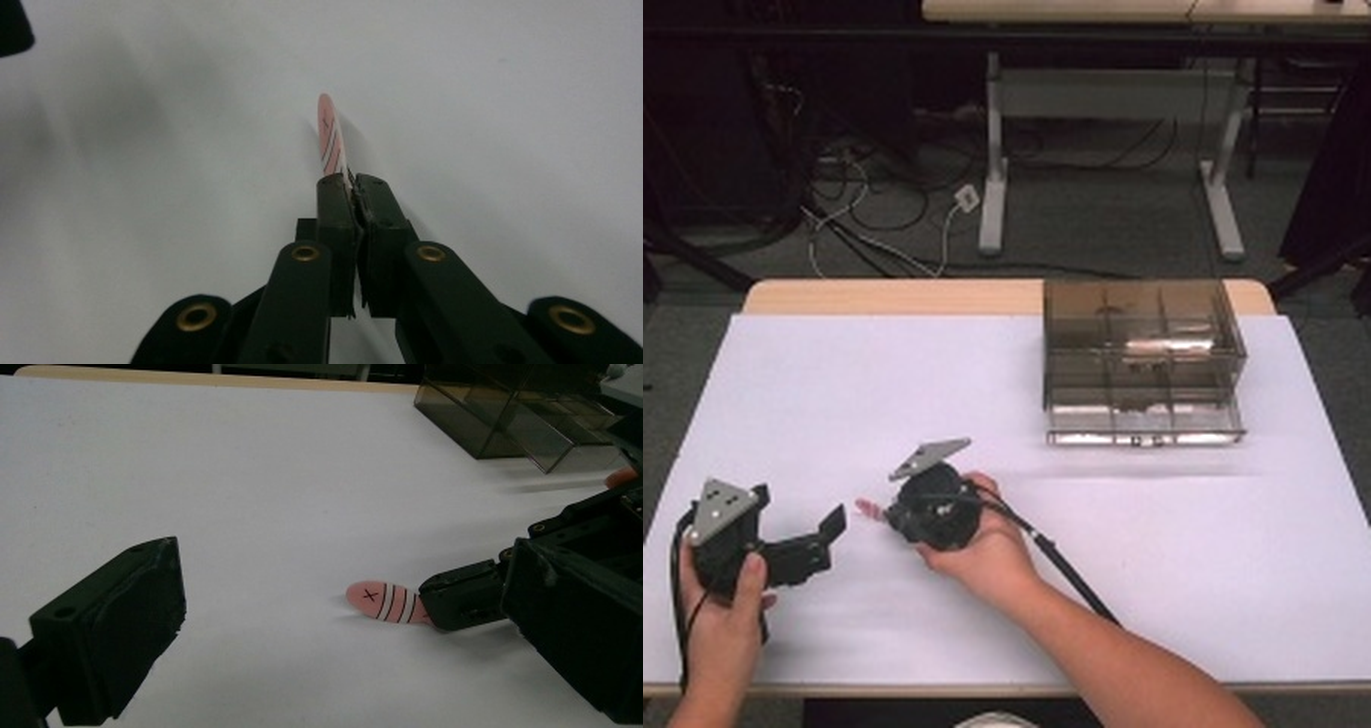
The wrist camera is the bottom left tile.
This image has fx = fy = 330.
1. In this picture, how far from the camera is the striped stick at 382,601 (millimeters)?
The z-distance from the camera to the striped stick at 382,601 is 179 mm.
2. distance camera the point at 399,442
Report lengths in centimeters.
Seen from the camera, the point at 399,442 lies at a depth of 34.7 cm.
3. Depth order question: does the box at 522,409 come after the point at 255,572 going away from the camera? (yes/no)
yes
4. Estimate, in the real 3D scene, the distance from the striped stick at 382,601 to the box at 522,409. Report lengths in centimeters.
Taking depth into account, the striped stick at 382,601 and the box at 522,409 are 26.8 cm apart.
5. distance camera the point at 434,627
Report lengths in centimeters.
Looking through the camera, the point at 434,627 is about 18.6 cm away.
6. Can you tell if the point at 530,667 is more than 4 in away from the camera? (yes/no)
yes
